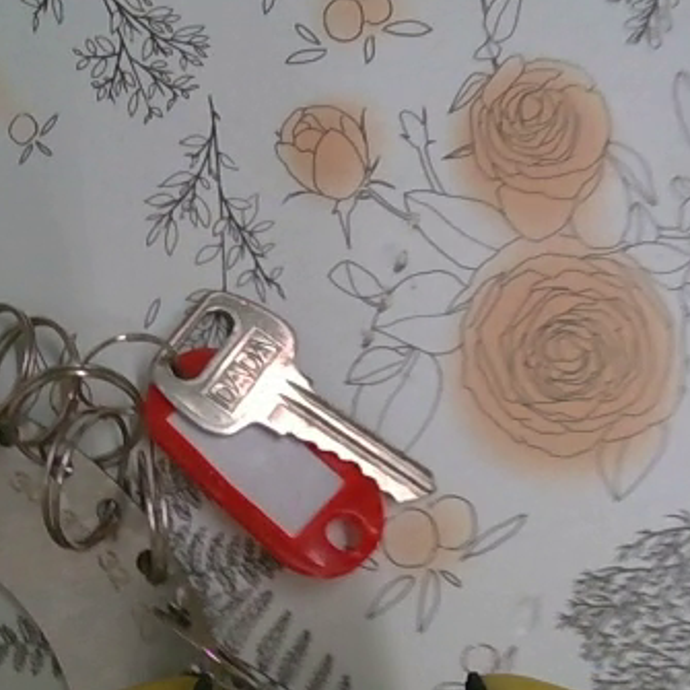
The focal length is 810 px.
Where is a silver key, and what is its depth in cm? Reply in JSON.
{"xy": [250, 386], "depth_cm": 14.4}
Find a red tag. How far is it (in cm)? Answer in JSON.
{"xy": [351, 511], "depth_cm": 13.8}
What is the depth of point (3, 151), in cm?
15.1
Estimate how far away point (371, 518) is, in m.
0.138
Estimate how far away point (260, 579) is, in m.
0.143
